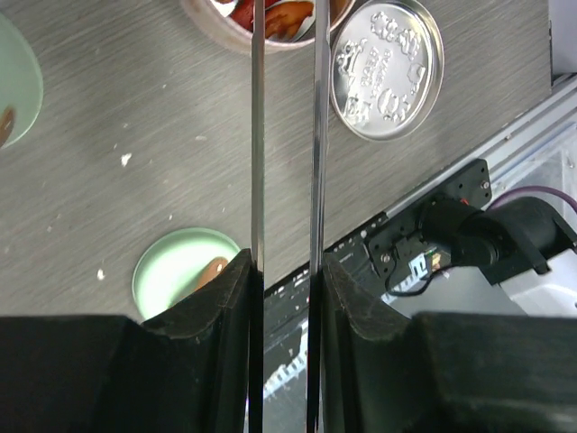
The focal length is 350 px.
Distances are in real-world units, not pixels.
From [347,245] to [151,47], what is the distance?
283mm

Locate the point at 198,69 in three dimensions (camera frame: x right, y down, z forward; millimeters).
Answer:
(-75, -123, 293)

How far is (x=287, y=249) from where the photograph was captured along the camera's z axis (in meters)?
0.387

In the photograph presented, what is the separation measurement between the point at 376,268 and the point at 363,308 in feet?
1.219

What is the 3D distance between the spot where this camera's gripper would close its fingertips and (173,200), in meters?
0.201

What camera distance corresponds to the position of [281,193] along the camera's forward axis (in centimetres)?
36.3

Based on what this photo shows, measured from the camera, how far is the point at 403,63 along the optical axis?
36.9cm

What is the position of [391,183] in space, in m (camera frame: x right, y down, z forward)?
(0.122, -0.041, 0.418)

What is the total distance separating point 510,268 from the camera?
0.333 metres

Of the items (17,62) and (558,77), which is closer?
(17,62)

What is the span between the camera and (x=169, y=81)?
0.287 metres

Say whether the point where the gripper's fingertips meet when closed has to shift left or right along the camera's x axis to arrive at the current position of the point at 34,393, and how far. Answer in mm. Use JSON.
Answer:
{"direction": "left", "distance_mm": 20}

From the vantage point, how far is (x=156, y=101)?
0.288 metres

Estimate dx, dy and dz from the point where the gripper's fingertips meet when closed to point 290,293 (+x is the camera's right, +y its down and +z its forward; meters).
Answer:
(0.004, 0.070, 0.259)

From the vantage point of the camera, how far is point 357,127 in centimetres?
37.1

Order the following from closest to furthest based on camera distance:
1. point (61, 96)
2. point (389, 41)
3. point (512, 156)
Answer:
point (61, 96)
point (389, 41)
point (512, 156)

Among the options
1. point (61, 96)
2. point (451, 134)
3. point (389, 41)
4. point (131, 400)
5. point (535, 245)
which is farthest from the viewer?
point (451, 134)

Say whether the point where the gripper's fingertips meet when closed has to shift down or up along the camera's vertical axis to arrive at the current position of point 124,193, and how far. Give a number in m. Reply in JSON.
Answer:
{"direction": "up", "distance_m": 0.038}

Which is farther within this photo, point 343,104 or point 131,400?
point 343,104

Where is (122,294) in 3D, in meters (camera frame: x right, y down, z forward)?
(-0.156, 0.071, 0.328)

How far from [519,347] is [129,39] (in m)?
0.311

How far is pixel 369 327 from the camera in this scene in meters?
0.071

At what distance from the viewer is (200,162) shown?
31.9 cm

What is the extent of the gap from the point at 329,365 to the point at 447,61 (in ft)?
1.353

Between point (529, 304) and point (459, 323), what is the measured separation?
370mm

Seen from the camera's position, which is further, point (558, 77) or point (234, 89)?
point (558, 77)

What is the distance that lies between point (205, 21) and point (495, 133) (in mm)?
395
